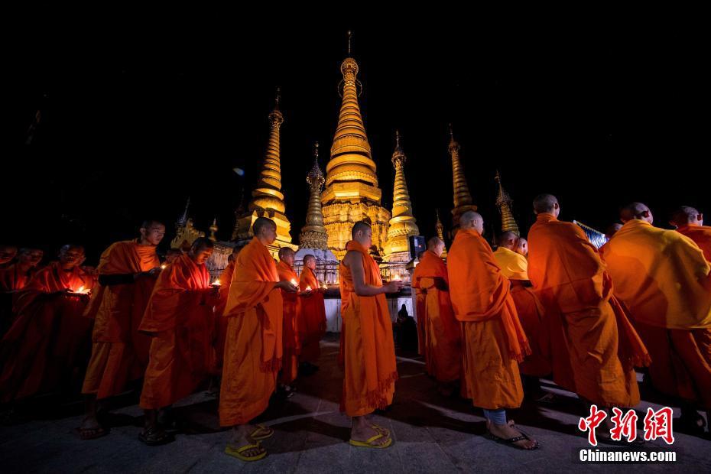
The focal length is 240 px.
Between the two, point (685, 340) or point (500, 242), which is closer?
point (685, 340)

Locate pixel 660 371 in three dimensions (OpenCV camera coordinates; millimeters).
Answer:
(3284, 1451, 2586)

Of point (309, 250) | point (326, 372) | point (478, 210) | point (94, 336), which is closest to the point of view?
point (94, 336)

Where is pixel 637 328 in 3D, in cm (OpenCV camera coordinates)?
(331, 107, 283)

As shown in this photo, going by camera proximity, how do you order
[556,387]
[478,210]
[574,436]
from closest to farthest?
[574,436] < [556,387] < [478,210]

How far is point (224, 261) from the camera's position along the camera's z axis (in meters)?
12.7

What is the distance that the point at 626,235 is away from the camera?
116 inches

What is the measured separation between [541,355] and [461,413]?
1412 millimetres

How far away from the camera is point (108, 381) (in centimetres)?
255

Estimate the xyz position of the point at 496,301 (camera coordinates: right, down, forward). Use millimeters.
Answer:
(1383, 633, 2357)

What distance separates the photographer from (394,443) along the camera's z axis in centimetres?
213

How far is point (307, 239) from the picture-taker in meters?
14.9

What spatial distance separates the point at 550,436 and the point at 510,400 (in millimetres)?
529

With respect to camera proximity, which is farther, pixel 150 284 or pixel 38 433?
pixel 150 284

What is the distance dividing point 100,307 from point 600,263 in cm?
549

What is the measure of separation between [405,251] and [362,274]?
1264 cm

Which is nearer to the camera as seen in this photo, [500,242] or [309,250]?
[500,242]

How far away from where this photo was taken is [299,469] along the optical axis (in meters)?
1.80

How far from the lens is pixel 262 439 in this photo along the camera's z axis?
2.24 meters

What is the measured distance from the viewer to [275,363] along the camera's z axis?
8.02ft

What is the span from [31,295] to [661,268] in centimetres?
819

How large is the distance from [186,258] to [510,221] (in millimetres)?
23768

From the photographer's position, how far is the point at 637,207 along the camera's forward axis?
311cm
